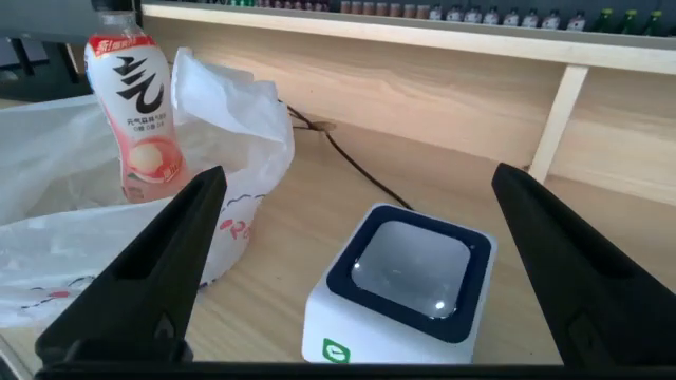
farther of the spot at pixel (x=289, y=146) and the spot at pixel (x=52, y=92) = spot at pixel (x=52, y=92)
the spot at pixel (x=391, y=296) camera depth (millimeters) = 206
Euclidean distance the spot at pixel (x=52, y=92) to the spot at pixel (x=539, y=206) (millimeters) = 926
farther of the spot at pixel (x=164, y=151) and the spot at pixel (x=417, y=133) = spot at pixel (x=417, y=133)
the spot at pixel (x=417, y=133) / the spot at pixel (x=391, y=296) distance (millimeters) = 390
